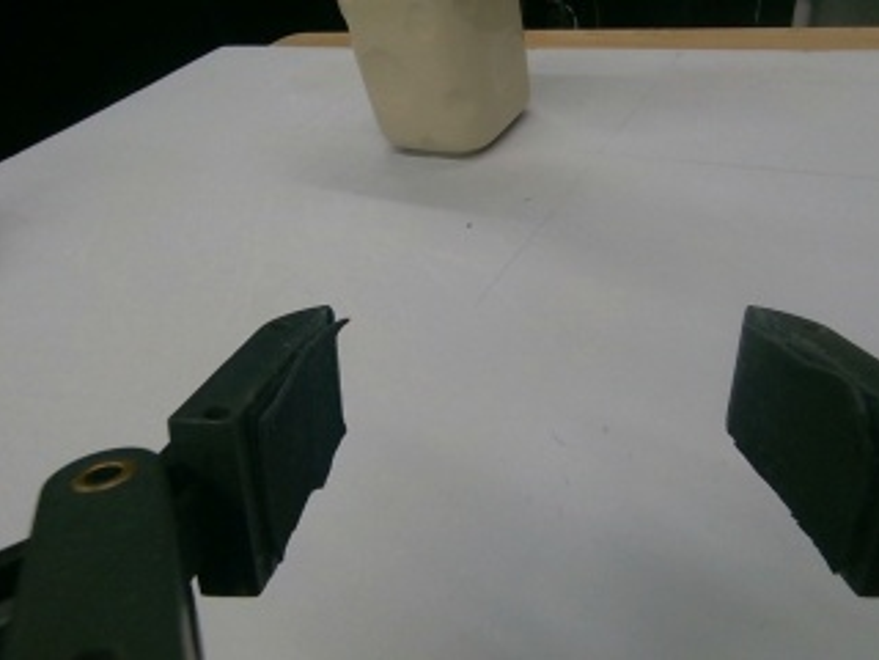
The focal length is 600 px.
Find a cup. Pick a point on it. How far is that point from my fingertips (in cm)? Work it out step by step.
Where the fingertips would meet: at (535, 364), depth: about 11.2 cm
Cup: at (440, 75), depth: about 31.7 cm
Ahead = object depth - fingertip depth = 31.7 - 11.2 = 20.5 cm
Right of the fingertips: about -3.4 cm
Down from the fingertips: about -14.2 cm
Distance = sqrt(ahead^2 + right^2 + down^2) = sqrt(20.5^2 + (-3.4)^2 + (-14.2)^2) = 25.2 cm
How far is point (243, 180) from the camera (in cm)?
39.3
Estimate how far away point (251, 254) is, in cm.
32.2
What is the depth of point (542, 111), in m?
0.38
